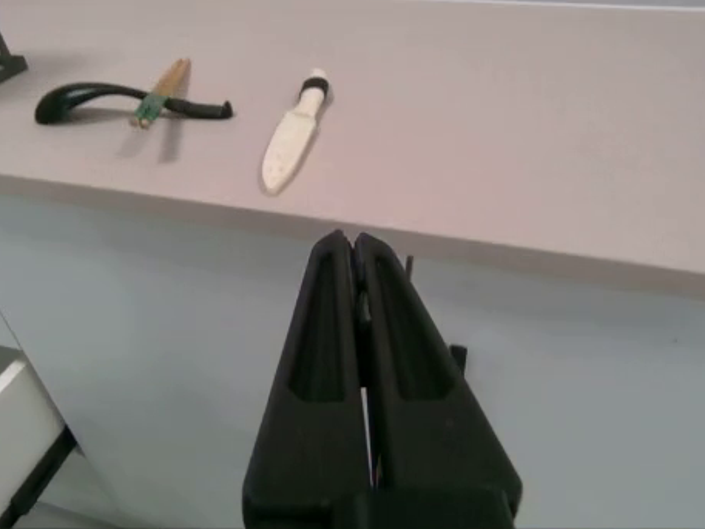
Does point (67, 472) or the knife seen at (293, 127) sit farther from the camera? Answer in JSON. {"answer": "point (67, 472)"}
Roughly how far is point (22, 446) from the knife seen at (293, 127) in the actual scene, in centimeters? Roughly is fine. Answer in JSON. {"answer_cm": 50}
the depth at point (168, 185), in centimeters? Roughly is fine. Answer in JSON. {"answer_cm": 32}
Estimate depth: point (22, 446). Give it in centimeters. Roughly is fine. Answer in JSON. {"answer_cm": 55}
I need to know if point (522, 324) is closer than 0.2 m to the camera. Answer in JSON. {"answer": false}
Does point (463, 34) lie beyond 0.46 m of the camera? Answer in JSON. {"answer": true}
